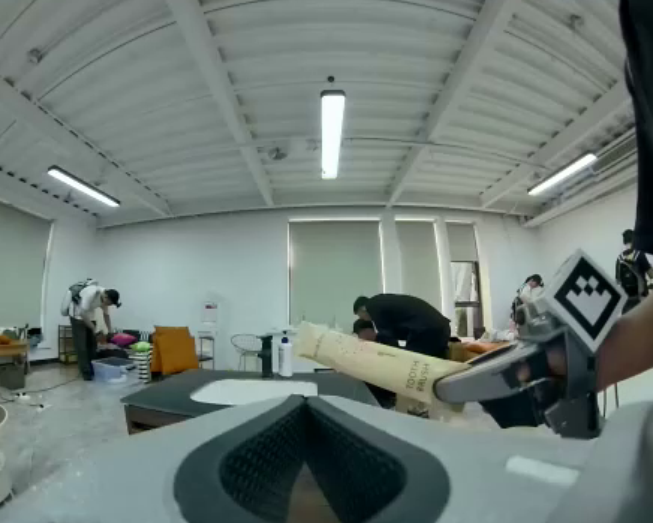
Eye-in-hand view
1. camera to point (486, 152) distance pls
241.9 centimeters
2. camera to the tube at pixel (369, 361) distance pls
23.2 centimeters
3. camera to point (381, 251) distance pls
382.8 centimeters
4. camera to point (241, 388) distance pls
78.1 centimeters
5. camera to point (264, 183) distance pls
305.5 centimeters
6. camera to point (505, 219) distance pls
405.6 centimeters
